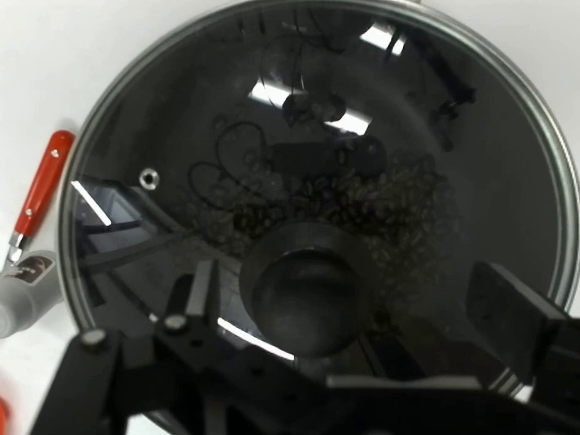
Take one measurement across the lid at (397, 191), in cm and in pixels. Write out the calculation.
True span ~ 24.2 cm
Edges: (67, 170), (578, 204)
Span in the image = sqrt((578 - 67)**2 + (204 - 170)**2) = 512 px
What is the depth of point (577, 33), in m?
0.282
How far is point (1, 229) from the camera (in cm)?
35.6
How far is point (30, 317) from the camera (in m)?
0.310
